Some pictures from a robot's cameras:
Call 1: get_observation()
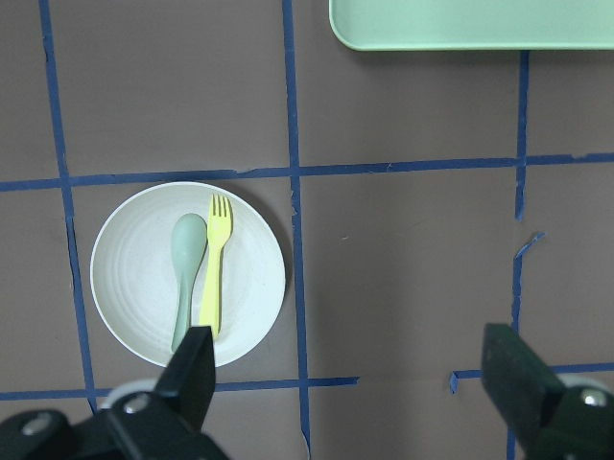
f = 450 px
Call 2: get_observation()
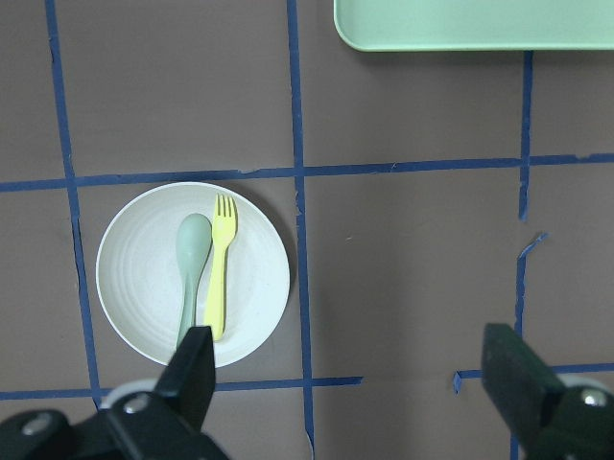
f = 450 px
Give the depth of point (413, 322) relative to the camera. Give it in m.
0.496
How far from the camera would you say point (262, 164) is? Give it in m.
0.468
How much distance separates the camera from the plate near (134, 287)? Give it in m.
0.477
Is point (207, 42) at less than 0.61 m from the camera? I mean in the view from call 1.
Yes.
